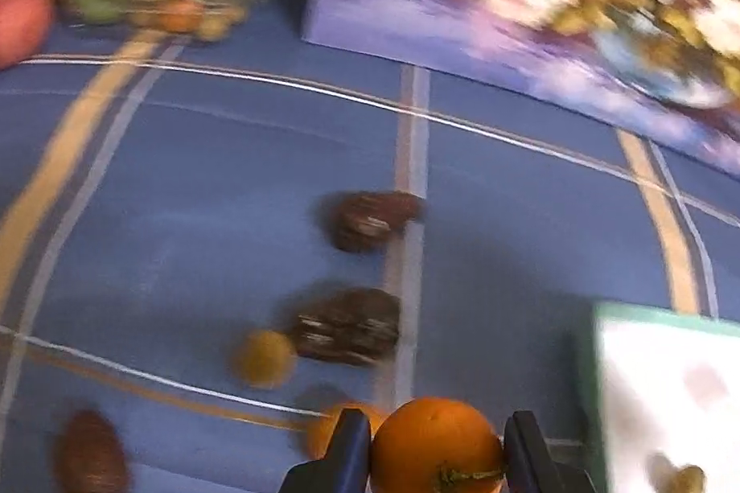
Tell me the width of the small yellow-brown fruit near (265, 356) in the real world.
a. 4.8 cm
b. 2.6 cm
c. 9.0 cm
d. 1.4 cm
b.
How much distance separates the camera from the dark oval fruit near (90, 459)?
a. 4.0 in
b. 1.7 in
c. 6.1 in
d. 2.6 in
c.
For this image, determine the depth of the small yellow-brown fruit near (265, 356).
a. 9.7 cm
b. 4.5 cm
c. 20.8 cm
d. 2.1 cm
c.
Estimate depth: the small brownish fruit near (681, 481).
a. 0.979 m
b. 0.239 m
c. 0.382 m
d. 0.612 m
b.
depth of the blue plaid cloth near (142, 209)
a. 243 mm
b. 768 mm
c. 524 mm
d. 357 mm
a.
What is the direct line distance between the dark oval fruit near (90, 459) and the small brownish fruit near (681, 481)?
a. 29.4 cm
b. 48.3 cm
a.
